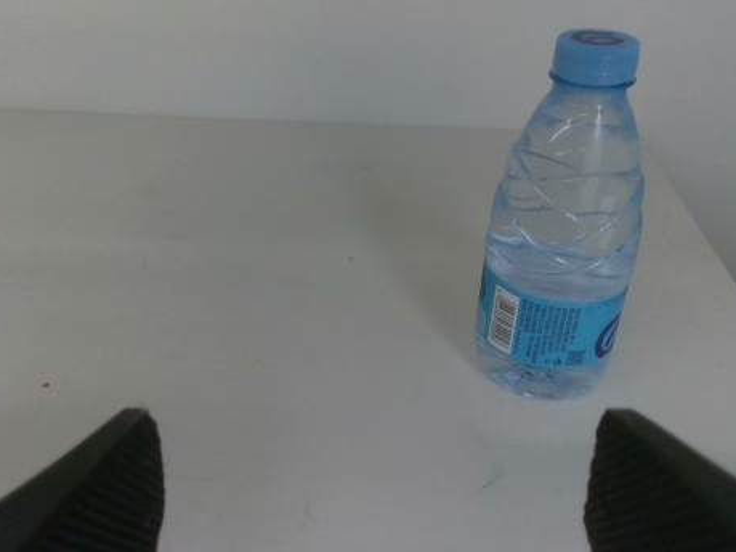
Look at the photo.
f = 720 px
### With 10 cm more along my pointing direction, would I still be short of the bottle @ 563,230?
yes

### Is the gripper pointing at the bottle @ 563,230 tightly enough, meaning within 4 cm?
no

